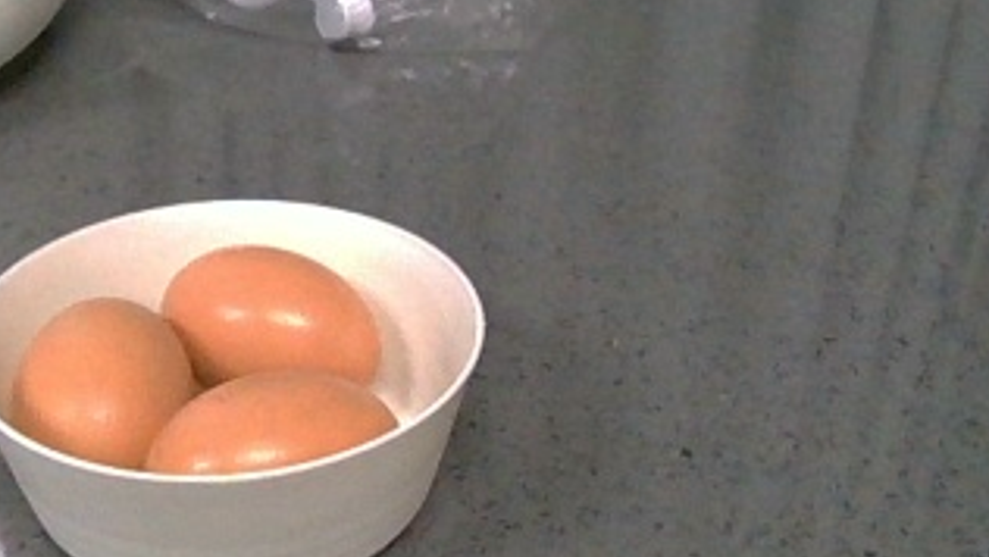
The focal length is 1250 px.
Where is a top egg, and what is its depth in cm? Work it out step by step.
Position in the image: (251, 311)
Opposite edges: (164, 314), (370, 314)
Apparent span = 370 − 164 = 206 px
Actual span ≈ 5.1 cm
Depth = focal length × actual span / apparent span = 1250 × 5.1 / 206 = 30.9 cm
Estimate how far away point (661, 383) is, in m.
0.342
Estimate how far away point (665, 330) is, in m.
0.366
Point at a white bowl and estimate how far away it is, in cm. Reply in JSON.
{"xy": [258, 536], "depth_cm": 25.0}
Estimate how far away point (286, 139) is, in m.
0.493
